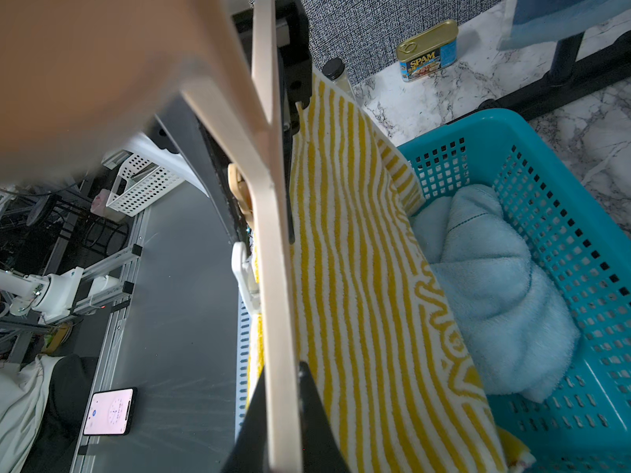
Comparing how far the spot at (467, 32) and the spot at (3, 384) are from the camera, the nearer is the spot at (467, 32).
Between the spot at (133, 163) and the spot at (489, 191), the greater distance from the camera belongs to the spot at (133, 163).
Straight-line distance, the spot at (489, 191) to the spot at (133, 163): 102.9 centimetres.
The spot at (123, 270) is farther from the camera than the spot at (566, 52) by 37.9 centimetres.
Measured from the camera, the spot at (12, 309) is 68.9 centimetres away.
